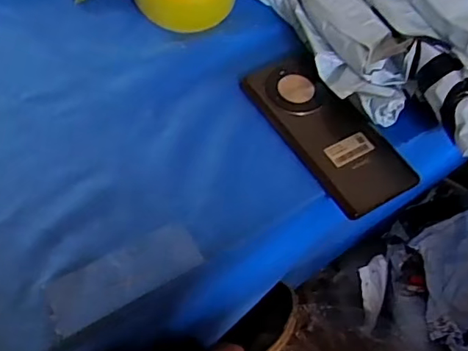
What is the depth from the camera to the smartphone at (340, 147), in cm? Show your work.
Opposite edges: (268, 64), (388, 202)
Physical size across the view ≈ 15.9 cm
Apparent size = √((388 - 268)² + (202 - 64)²) = 183 px
Focal length ≈ 520 px
Distance = focal length × physical size / apparent size = 520 × 15.9 / 183 = 45.2 cm
